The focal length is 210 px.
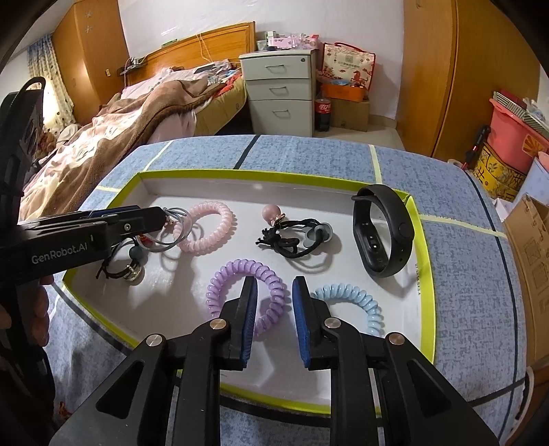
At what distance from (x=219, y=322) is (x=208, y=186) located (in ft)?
0.48

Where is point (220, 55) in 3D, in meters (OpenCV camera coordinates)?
(-0.391, -1.313, 1.142)

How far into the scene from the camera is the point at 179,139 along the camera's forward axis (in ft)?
1.01

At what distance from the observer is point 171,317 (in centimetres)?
13.0

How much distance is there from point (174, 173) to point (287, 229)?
5.05 inches

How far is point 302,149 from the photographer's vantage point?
9.47 inches

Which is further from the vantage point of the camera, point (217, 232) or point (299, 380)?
point (217, 232)

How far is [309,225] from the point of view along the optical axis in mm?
157

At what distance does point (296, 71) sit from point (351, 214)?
43.33 inches

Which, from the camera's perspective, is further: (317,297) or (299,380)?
(317,297)

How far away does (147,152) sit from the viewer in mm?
305

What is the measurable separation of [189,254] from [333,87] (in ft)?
4.59

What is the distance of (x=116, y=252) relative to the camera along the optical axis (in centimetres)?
17.1

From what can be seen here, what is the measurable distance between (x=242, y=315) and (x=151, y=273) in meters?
0.11

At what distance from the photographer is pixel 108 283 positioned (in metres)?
0.15

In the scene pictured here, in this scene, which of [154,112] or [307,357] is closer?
[307,357]

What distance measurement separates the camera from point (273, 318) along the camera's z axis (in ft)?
0.39

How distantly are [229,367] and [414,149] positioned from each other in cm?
128.5

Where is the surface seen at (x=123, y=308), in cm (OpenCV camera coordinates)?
(-12.4, 6.5, 13.4)

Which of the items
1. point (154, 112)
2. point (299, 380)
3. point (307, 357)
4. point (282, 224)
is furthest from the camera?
point (154, 112)

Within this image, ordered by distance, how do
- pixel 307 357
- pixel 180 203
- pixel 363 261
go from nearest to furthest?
pixel 307 357, pixel 363 261, pixel 180 203

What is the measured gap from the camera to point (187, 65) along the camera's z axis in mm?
1244

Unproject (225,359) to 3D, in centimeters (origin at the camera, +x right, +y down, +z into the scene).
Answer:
(-1.7, 4.5, 6.3)
